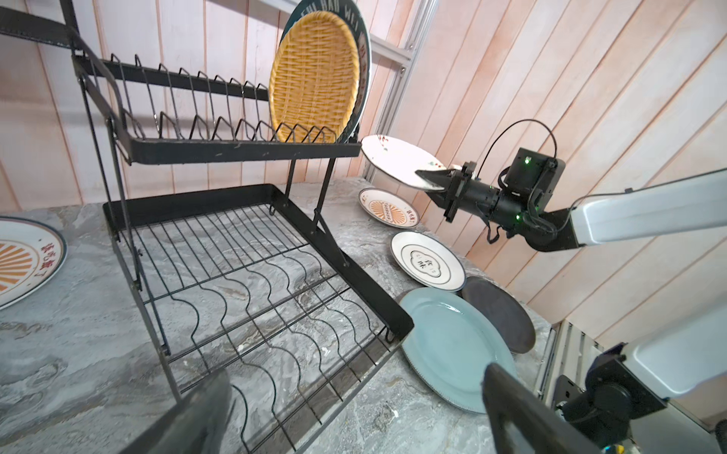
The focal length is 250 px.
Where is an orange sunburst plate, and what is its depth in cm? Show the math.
Location: (388, 208)
Endpoints: (358, 194), (418, 223)
Size in pixels = √((418 − 358)² + (223 − 194)²) = 67 px
Real size ≈ 19.9 cm
Depth = focal length × real size / size in pixels = 250 × 19.9 / 67 = 74.3 cm
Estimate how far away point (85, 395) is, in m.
0.261
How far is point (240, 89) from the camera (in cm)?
39.8
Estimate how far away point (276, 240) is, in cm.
53.0
